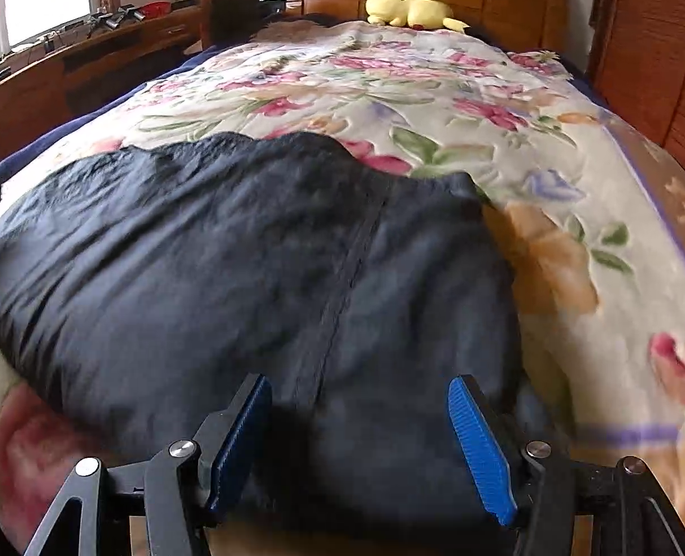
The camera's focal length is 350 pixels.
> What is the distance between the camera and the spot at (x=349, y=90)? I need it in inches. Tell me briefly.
24.5 in.
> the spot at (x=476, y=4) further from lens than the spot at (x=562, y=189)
Yes
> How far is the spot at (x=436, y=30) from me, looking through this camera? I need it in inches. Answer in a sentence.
I'd estimate 46.7 in.
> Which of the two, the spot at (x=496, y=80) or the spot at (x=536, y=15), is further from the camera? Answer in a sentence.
The spot at (x=536, y=15) lies farther out.
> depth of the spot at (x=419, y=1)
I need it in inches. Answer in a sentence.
It's roughly 44.2 in from the lens.
